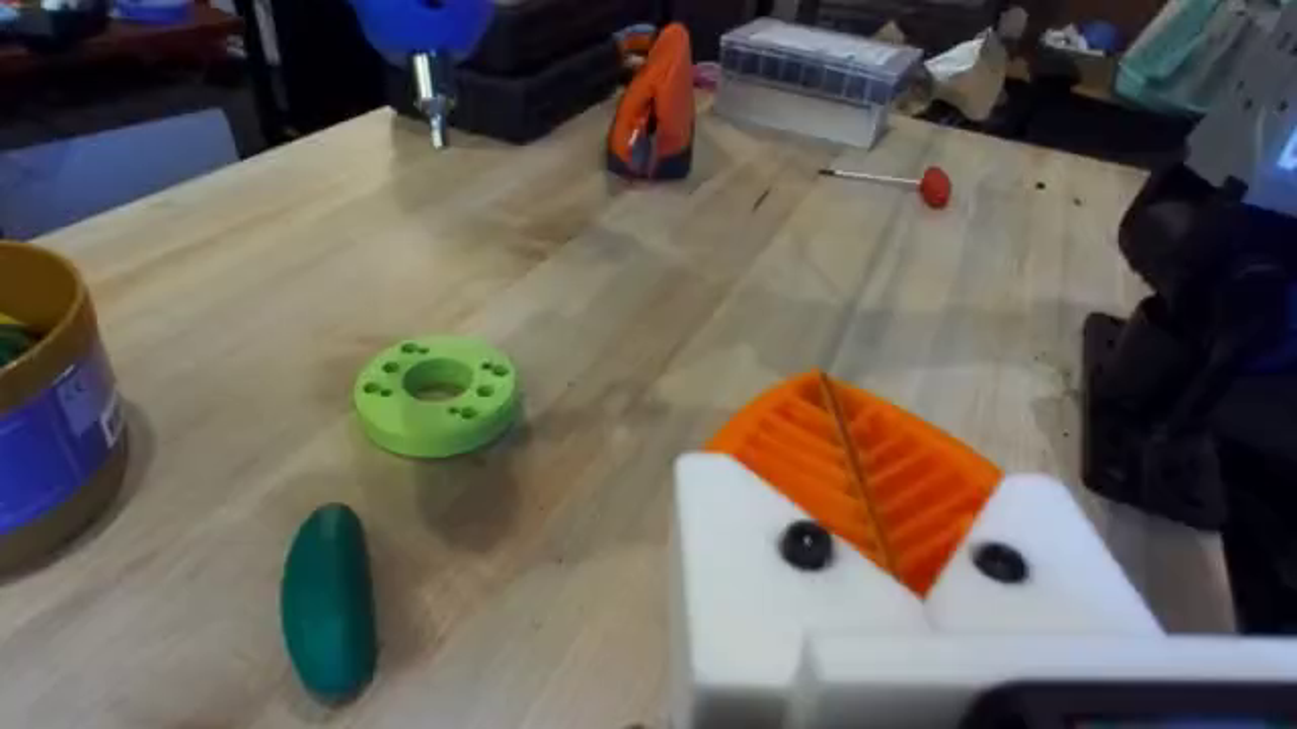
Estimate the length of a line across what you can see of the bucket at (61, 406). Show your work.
True size ≈ 12.7 cm
Edge pixels: (63, 260), (63, 543)
Apparent size = 543 − 260 = 283 px
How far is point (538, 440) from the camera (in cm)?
40.7
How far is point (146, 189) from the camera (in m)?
1.37
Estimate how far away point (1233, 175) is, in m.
0.34
